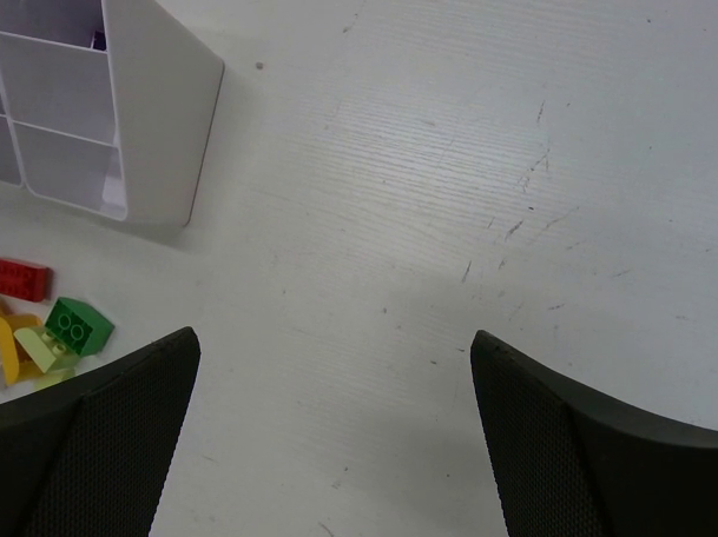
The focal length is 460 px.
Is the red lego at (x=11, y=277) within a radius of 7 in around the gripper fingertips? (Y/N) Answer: N
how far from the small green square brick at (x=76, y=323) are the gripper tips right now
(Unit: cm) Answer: 34.3 cm
